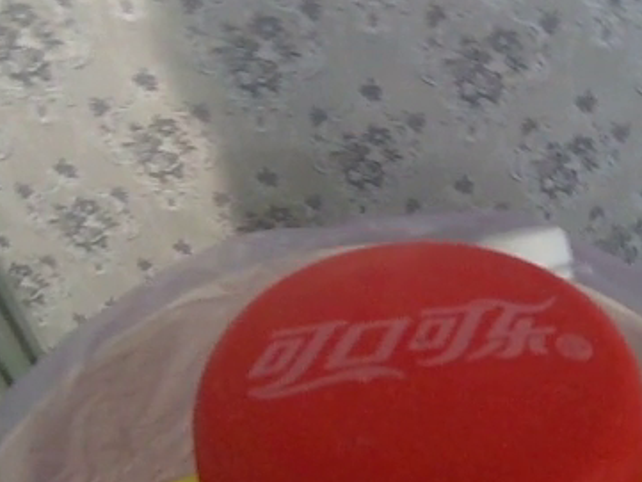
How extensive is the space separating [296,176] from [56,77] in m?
0.136

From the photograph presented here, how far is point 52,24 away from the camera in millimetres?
351

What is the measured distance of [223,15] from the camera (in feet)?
1.116

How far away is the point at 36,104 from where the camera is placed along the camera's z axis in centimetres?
38.9

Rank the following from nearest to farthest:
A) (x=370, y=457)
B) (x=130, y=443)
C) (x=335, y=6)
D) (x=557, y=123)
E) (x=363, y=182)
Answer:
(x=370, y=457) < (x=130, y=443) < (x=335, y=6) < (x=557, y=123) < (x=363, y=182)

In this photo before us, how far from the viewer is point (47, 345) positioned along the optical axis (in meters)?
0.562

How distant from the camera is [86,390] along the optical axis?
0.787 feet

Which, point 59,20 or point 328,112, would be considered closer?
point 59,20

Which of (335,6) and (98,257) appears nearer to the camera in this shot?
(335,6)

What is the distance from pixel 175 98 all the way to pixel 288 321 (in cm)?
33.6

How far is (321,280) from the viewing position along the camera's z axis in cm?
6.7

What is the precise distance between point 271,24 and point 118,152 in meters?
0.125

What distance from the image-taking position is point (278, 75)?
0.364 m

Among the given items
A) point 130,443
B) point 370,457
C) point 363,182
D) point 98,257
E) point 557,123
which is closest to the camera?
point 370,457

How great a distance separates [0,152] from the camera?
0.416 metres

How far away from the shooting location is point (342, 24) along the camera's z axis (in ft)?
1.112

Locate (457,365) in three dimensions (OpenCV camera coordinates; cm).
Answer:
(1.1, 1.0, 5.6)

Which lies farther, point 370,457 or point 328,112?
point 328,112

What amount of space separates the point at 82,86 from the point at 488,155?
22.1cm

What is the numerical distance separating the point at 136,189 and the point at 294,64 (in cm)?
13.4

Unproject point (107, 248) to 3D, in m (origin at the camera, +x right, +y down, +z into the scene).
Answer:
(-0.137, 0.005, 0.472)

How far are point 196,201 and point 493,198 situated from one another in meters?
0.180

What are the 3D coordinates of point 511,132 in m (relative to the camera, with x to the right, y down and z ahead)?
(0.106, -0.061, 0.380)
